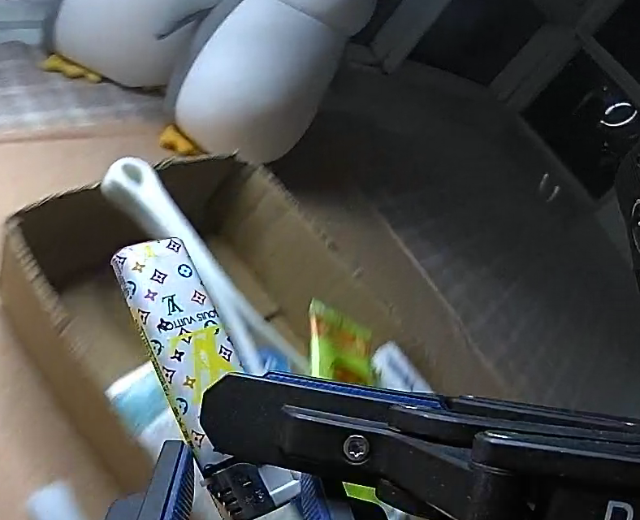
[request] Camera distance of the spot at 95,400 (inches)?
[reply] Around 6.9 in.
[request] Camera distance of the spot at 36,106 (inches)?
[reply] Around 13.4 in.
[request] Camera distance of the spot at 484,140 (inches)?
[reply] Around 40.7 in.
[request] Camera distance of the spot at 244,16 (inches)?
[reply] Around 12.8 in.
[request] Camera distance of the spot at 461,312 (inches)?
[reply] Around 19.2 in.
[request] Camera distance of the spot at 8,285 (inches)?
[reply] Around 7.9 in.
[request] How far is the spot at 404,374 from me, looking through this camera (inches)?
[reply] Around 10.5 in.
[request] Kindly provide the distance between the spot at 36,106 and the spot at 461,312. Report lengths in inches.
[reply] Around 16.9 in.
